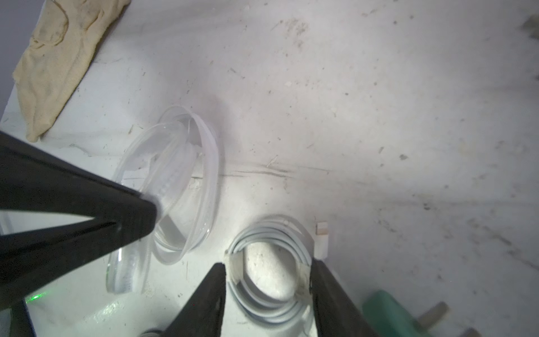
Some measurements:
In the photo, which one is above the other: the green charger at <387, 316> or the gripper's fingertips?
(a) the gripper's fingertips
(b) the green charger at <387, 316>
a
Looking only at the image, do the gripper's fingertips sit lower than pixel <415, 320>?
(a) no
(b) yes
a
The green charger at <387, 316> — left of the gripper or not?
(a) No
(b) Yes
a
